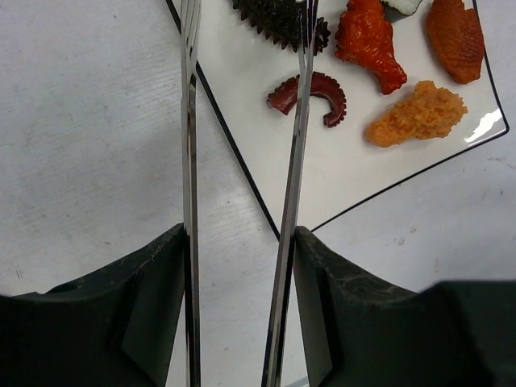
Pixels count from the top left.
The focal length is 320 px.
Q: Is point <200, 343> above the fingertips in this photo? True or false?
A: false
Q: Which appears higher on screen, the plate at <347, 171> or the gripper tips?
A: the plate at <347, 171>
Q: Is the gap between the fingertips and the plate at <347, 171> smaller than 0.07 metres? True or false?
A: false
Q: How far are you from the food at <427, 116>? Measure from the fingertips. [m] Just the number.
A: 0.168
